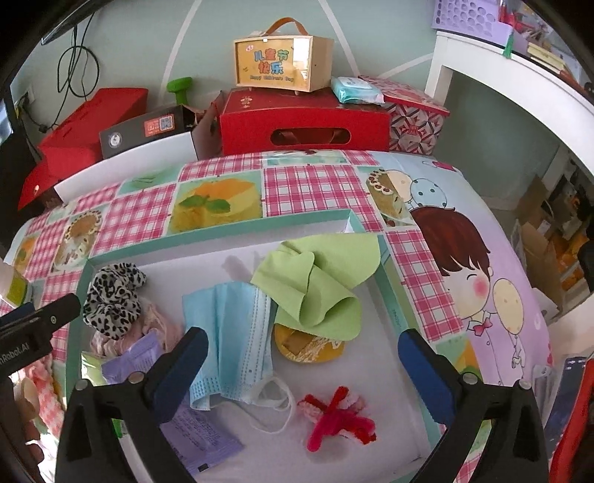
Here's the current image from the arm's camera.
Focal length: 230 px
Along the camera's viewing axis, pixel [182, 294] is 18.4 centimetres out.
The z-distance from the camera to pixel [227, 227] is 19.5 centimetres.
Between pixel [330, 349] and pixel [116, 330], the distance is 15.6 centimetres.
